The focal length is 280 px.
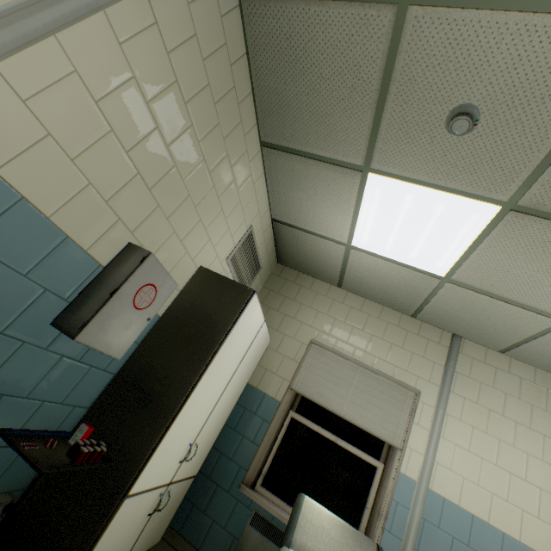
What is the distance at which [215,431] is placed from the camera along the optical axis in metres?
2.64

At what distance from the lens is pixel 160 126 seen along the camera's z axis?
1.57m

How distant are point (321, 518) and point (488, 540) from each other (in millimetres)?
1551

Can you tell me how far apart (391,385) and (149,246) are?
2.93 m

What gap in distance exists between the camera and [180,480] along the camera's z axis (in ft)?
7.47

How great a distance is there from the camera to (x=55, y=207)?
1.25m

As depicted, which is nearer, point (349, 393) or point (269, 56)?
point (269, 56)

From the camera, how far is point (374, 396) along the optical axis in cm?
312

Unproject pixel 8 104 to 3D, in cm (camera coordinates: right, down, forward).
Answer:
(-96, -61, 99)

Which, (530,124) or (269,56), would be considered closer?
(530,124)

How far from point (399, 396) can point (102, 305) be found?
307cm

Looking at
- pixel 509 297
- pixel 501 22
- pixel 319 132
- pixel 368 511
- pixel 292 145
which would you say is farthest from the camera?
pixel 368 511

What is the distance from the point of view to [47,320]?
1.41 meters

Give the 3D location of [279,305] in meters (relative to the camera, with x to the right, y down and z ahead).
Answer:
(0.05, 0.42, 3.86)

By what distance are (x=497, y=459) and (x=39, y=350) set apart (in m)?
3.98

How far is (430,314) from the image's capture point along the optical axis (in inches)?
131

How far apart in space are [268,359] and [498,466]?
256 cm

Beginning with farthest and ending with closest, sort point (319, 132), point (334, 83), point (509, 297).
1. point (509, 297)
2. point (319, 132)
3. point (334, 83)

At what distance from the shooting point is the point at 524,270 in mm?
2227

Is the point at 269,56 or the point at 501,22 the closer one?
the point at 501,22

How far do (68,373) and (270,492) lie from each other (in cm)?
240

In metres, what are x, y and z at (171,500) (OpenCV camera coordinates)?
(-0.86, 1.86, 2.27)

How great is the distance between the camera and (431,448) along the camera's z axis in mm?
2820
